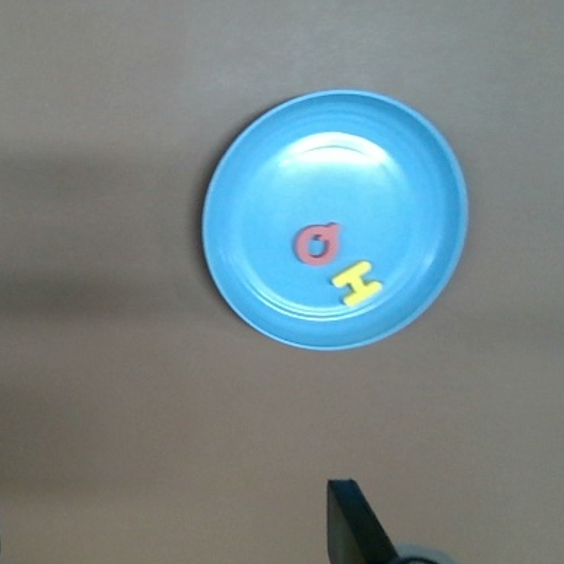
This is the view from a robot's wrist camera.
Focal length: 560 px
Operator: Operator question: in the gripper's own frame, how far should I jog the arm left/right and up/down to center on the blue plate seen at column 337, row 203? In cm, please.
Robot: right: 11.9 cm / up: 9.1 cm
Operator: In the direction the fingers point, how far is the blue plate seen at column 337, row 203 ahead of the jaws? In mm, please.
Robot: 280 mm
